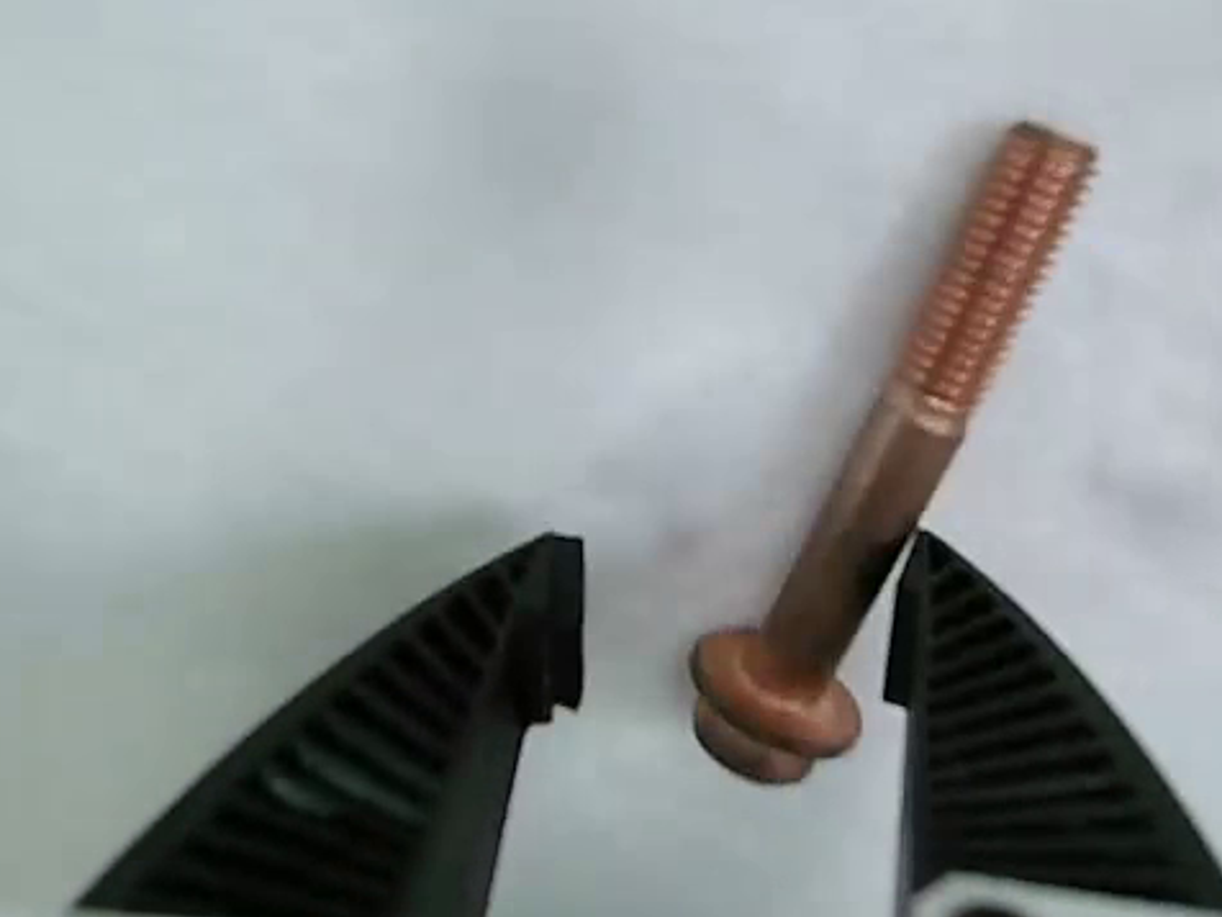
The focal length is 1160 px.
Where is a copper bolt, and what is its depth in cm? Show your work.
Pixel: (894, 448)
Opposite edges: (741, 774), (1013, 127)
Apparent size = √((1013 − 741)² + (774 − 127)²) = 702 px
Physical size ≈ 8.2 cm
Distance from the camera = focal length × physical size ÷ apparent size = 1160 × 8.2 ÷ 702 = 13.5 cm
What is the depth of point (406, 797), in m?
0.094
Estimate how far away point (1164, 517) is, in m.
0.137
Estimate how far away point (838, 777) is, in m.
0.154
